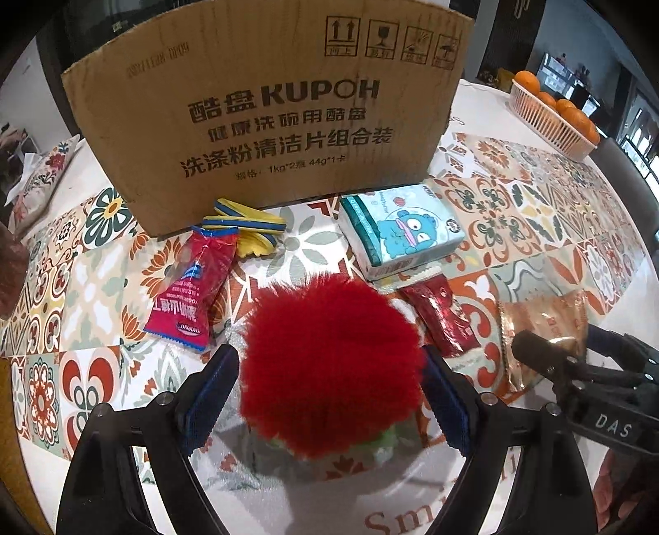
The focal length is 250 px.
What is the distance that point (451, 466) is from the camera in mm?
106

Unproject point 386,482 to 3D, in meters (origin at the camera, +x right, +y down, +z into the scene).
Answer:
(0.033, 0.112, 0.104)

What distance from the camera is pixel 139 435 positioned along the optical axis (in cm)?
5.2

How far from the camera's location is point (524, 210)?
0.20m

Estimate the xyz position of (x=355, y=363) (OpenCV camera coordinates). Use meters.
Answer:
(0.009, 0.026, 0.076)

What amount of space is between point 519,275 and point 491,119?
1.112 feet

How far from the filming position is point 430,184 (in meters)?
0.20

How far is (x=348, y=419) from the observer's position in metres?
0.07

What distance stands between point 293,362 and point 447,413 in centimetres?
5.9

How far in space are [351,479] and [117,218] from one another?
0.939ft

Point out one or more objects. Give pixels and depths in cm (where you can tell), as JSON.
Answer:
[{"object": "pink packet", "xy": [194, 288], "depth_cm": 12.0}, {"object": "floral cushion", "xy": [41, 177]}, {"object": "cardboard box", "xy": [264, 111], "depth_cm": 10.9}, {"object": "yellow-and-blue striped soft band", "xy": [247, 226]}, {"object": "fluffy red pom-pom toy", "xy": [332, 362], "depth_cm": 7.5}, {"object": "blue cartoon tissue pack", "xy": [398, 235], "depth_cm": 14.2}]

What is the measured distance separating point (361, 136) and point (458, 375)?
0.14m

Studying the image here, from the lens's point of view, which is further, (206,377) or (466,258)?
(466,258)

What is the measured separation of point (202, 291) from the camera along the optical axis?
12.4cm

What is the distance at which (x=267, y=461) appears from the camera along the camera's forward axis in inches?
4.28

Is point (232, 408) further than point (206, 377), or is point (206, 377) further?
point (232, 408)

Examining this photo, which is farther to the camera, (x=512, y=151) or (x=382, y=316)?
(x=512, y=151)

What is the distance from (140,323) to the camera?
139 millimetres
